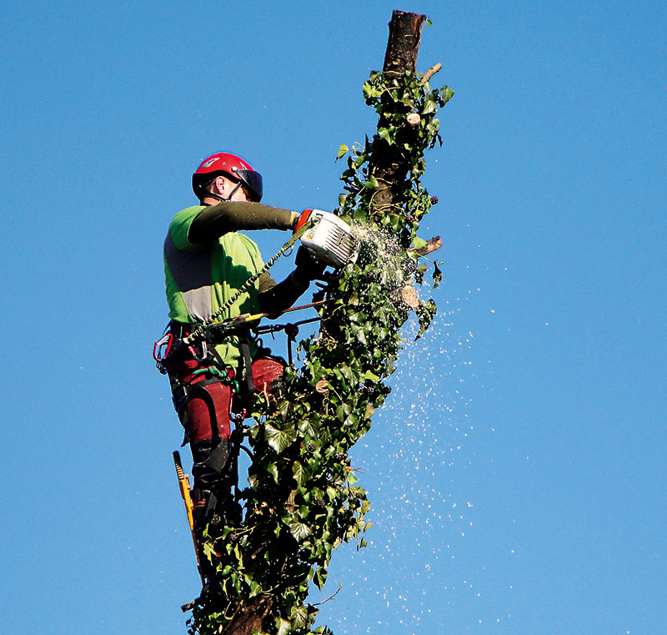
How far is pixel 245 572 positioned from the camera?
16266 millimetres

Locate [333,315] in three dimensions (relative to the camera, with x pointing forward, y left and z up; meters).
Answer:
(17.11, 0.00, 0.01)

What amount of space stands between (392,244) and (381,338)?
2.59ft

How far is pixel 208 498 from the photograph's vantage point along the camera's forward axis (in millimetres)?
17391

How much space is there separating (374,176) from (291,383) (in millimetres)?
1721

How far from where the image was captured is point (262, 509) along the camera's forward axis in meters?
16.6

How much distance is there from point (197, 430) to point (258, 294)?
1627mm

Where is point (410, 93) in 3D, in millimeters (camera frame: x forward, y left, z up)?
(17391, -545, 1580)

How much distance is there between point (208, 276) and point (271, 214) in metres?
1.04

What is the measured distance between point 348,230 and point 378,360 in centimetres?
94

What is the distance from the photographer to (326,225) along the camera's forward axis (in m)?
17.0

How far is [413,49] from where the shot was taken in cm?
1772

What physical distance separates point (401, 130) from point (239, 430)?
2.50 metres

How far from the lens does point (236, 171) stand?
19.1 meters

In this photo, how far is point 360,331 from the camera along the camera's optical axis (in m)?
16.7

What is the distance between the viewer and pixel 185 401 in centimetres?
1805

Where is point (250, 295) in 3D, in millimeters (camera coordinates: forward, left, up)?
(18672, 630, 165)

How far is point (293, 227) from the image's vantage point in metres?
17.6
